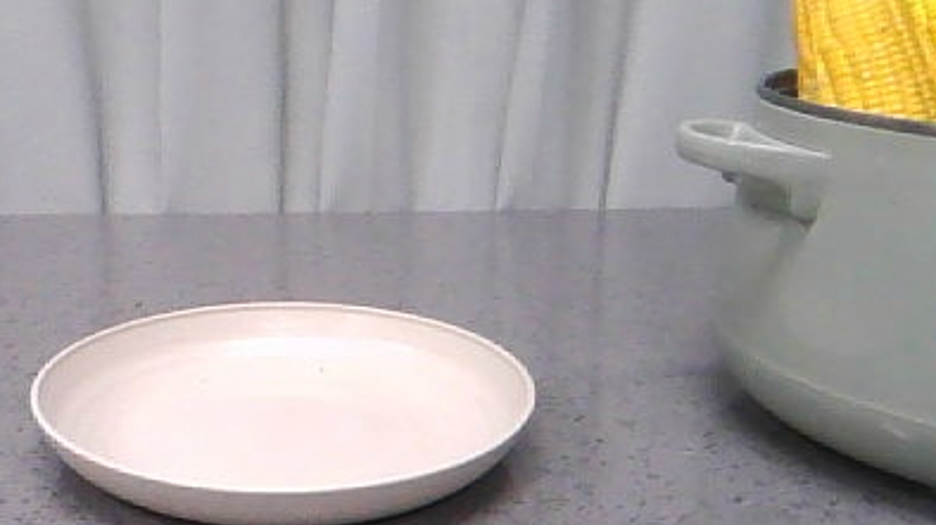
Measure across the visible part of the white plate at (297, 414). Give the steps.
Real size ≈ 18.5 cm
Endpoints: (34, 414), (528, 414)
Size in the image = 528 − 34 = 494 px
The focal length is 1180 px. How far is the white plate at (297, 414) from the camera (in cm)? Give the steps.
Depth = focal length × real size / size in the image = 1180 × 18.5 / 494 = 44.2 cm
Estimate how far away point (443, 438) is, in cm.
46.3
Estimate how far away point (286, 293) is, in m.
0.674
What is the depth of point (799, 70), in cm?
48.4
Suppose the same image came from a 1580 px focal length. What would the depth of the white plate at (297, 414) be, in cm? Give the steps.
Depth = focal length × real size / size in the image = 1580 × 18.5 / 494 = 59.2 cm
